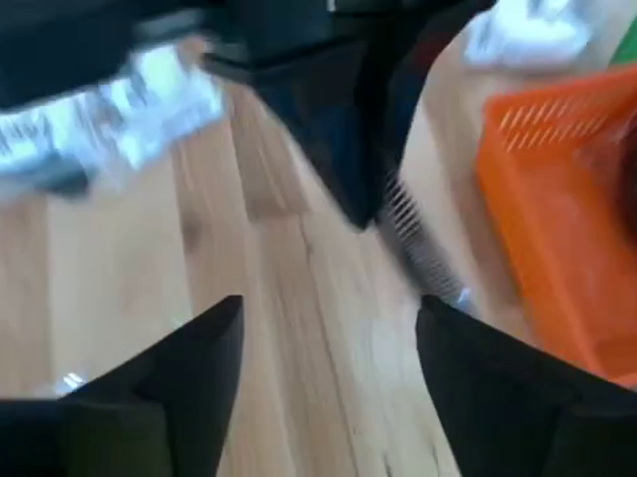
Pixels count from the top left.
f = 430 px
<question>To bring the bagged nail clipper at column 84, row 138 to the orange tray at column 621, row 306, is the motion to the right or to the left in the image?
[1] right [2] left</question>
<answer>1</answer>
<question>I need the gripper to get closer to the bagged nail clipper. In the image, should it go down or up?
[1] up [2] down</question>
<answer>1</answer>
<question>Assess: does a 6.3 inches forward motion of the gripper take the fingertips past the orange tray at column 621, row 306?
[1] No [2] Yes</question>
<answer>2</answer>
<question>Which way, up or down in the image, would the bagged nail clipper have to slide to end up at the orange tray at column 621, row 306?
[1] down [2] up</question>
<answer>1</answer>
